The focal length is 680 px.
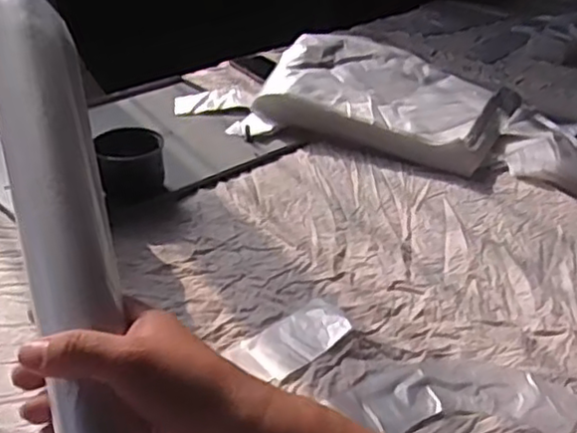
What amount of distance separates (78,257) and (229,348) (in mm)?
352

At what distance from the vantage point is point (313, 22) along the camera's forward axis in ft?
7.092

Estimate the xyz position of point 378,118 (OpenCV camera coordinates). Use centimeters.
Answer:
(13.4, -14.5, 101.4)

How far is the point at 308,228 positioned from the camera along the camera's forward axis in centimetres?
85.2

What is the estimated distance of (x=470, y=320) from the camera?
2.324ft

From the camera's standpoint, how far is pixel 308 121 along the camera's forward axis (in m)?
1.051

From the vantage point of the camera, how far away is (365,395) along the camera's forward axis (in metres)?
0.615

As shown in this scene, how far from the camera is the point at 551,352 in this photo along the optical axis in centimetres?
66.5

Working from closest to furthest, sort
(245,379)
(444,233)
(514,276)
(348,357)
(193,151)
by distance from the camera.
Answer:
(245,379) < (348,357) < (514,276) < (444,233) < (193,151)

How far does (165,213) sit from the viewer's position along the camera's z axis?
88.1 cm

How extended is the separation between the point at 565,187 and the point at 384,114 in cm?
28.1

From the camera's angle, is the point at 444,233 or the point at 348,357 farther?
the point at 444,233

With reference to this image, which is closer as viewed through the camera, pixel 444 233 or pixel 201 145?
pixel 444 233

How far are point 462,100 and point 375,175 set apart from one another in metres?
0.208

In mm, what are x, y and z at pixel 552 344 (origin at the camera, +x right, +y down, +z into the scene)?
(269, 130, 672)

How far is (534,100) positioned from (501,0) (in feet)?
2.781

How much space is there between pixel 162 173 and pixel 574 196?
0.558 m

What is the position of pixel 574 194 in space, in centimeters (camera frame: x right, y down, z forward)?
(39.3, -3.0, 91.4)

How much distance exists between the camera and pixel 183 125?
109.2 cm

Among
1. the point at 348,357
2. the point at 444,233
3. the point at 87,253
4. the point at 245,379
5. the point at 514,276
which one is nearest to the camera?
the point at 245,379

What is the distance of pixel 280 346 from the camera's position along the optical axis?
0.671 metres

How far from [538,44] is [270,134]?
0.683 metres

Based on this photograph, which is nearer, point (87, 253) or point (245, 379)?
point (245, 379)
